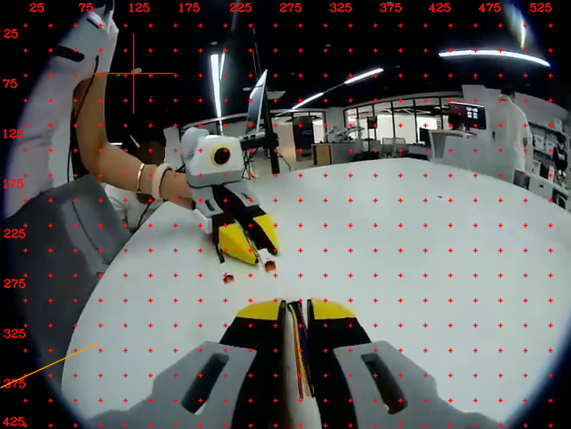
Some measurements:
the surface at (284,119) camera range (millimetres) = 5082
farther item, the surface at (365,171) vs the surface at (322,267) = surface at (365,171)
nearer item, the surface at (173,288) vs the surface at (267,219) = surface at (173,288)
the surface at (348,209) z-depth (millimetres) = 288
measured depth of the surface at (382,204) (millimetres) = 289
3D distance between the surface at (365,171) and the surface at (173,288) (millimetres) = 593
